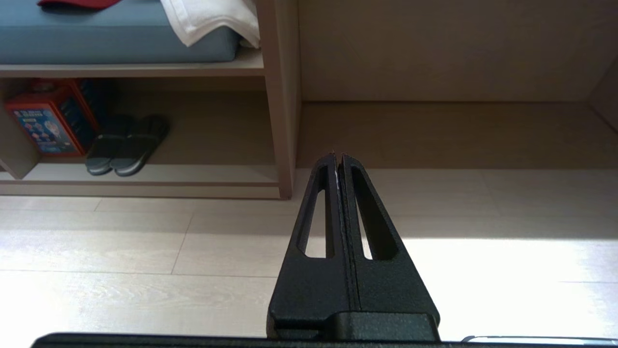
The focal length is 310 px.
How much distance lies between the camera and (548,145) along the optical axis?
3.610 feet

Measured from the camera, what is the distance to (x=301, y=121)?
1.222m

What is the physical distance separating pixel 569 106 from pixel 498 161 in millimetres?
507

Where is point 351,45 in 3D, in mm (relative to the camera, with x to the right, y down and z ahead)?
(147, -477, 1145)

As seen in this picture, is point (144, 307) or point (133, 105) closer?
point (144, 307)

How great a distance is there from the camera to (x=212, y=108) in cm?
117.7

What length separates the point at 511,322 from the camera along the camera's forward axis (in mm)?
707

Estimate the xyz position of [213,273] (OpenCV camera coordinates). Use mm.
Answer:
(-250, 250, 804)

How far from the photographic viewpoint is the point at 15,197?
3.242 ft

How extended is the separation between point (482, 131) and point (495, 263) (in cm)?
55.3

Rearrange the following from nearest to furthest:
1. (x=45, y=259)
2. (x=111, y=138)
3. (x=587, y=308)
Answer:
(x=587, y=308)
(x=45, y=259)
(x=111, y=138)

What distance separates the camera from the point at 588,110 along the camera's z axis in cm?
122.7

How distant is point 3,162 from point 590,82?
2.006m

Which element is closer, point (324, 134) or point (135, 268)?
point (135, 268)

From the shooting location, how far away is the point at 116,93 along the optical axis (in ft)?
4.024

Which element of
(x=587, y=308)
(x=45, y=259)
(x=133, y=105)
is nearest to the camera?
(x=587, y=308)

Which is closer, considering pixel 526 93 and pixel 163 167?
pixel 163 167

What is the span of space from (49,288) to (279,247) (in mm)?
583

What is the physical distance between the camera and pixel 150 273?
2.648 ft

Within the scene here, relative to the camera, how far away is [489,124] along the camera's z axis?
46.52 inches

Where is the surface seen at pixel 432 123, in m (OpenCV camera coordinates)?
(0.465, -0.203, 1.199)

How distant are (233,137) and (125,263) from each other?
49.4 cm

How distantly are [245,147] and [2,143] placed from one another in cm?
67.8
